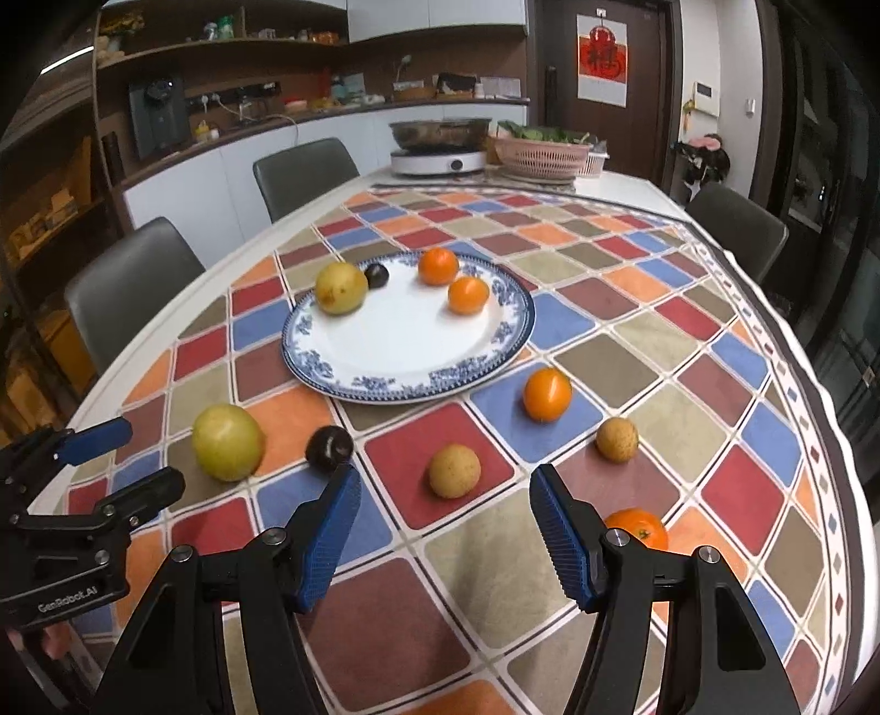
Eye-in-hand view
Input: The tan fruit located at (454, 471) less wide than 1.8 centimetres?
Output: no
